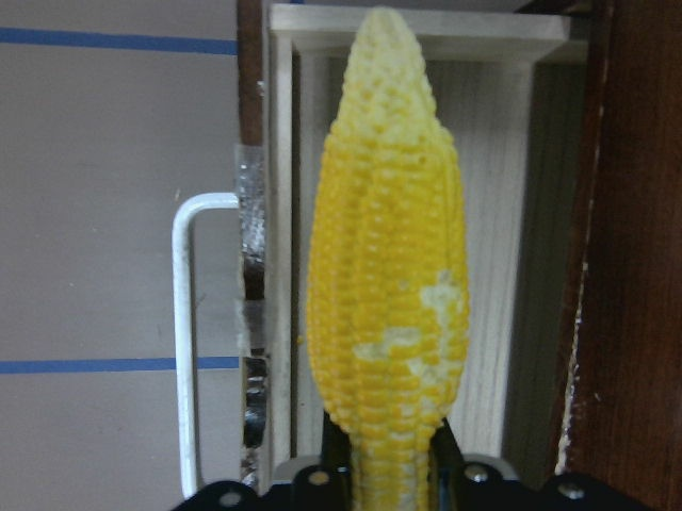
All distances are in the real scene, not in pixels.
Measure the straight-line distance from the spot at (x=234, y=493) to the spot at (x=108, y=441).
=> About 0.342 meters
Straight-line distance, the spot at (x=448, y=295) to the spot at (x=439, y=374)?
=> About 0.020 meters
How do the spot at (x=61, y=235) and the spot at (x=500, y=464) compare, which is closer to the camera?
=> The spot at (x=500, y=464)
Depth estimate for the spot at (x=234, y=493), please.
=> About 0.106 meters
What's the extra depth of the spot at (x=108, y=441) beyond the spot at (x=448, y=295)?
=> About 0.264 meters
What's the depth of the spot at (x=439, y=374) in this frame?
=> About 0.126 meters
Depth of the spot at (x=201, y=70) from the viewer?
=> About 0.353 meters
